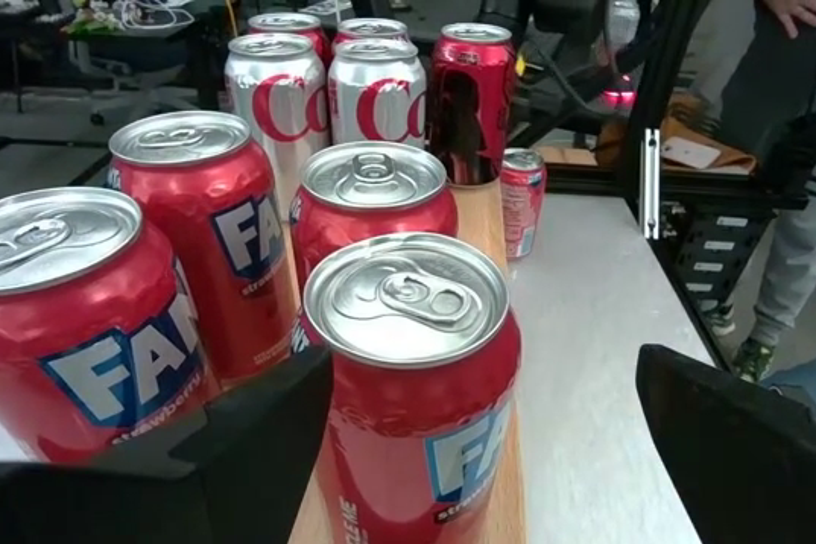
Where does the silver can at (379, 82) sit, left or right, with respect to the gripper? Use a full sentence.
To reach the silver can at (379, 82), the hand has to go left.
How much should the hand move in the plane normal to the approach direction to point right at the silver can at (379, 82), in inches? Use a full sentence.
In the gripper frame, pointing the fingers straight at the silver can at (379, 82) calls for a shift of 1.8 in to the left and 2.6 in up.
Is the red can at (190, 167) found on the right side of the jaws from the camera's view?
Nope.
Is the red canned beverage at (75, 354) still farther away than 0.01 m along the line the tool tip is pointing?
Yep.
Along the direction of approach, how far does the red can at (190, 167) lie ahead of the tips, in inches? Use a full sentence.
The forward offset of the red can at (190, 167) from the gripper's fingertips along the gripper's pointing direction is 3.7 in.
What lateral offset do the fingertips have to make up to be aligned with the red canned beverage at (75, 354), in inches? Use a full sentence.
Centering the tool tip on the red canned beverage at (75, 354) calls for a sideways translation of 4.3 in to the left.
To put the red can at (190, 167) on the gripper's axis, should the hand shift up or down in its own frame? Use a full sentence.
To aim directly at the red can at (190, 167), the end effector must shift, in its own frame, up.
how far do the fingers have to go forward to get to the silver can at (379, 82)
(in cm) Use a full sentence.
Depth-wise, along the approach, the silver can at (379, 82) lies in front of the fingers by 23.2 cm.
